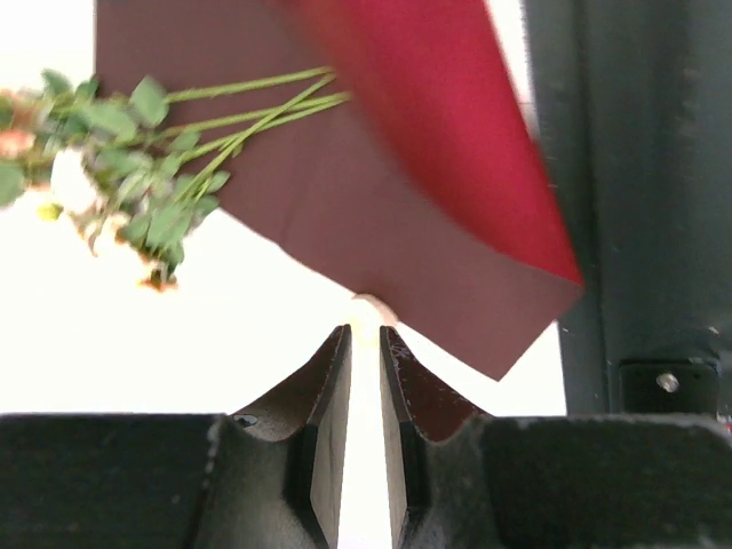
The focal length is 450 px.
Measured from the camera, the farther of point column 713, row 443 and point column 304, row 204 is point column 304, row 204.
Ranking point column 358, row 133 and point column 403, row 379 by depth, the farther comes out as point column 358, row 133.
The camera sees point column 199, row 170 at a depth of four hundred seventy-four millimetres.
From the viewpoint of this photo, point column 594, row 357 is four hundred three millimetres away.
